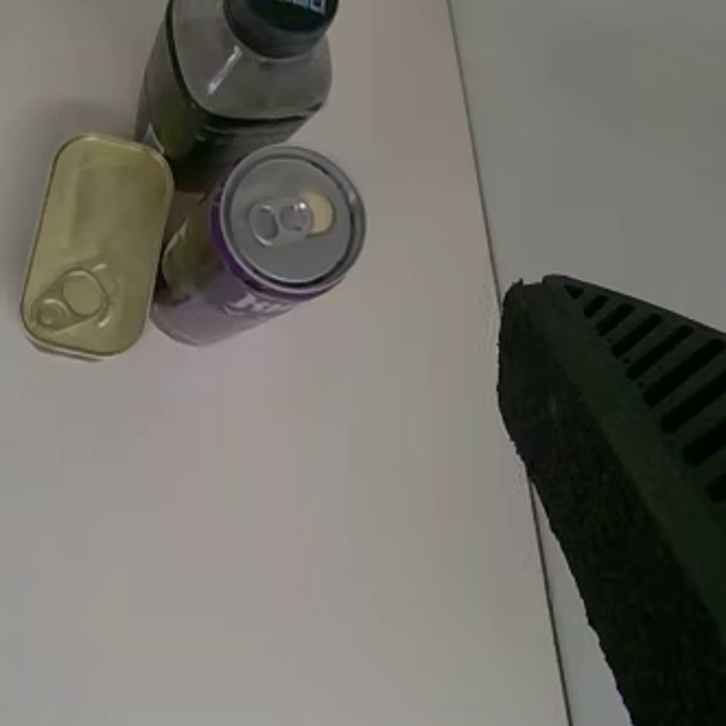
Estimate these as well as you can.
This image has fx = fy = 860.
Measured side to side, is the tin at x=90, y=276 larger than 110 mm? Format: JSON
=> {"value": false}
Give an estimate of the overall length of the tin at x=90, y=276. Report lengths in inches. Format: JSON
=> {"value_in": 4.0}
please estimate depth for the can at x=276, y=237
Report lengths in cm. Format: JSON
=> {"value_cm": 29.9}
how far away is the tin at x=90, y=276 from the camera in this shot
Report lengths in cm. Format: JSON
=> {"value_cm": 38.3}
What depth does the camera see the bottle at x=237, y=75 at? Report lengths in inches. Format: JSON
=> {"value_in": 13.1}
